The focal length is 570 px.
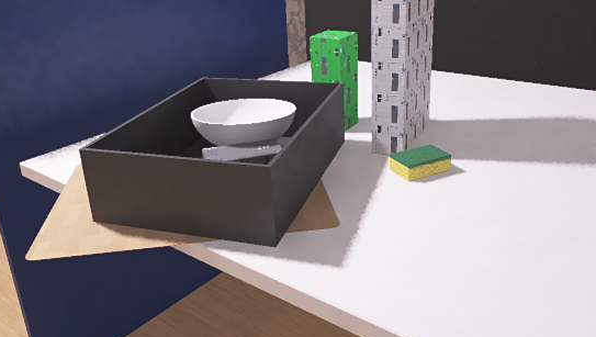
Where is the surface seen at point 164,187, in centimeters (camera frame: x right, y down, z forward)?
(-18.9, 2.6, 80.0)

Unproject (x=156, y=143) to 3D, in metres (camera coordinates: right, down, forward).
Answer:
(-0.253, -0.045, 1.010)

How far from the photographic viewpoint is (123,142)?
0.914 meters

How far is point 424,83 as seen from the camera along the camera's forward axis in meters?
1.111

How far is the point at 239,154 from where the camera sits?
0.895m

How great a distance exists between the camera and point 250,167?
74.2 cm

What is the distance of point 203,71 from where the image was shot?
1.624 metres

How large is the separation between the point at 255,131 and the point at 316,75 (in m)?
0.282

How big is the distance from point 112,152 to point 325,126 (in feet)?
1.179

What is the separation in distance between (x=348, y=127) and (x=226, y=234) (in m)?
0.474

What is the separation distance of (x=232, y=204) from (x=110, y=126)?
76.6 cm

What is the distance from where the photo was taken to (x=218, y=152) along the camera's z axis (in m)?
0.908

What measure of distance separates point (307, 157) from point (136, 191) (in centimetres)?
26.4

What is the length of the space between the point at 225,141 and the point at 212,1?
2.586 ft

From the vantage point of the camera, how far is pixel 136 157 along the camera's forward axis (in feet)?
2.605

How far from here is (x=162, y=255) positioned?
1664 mm

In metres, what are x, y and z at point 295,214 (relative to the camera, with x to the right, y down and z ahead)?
(-0.003, 0.069, 0.856)

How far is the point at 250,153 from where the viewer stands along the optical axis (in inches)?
35.33
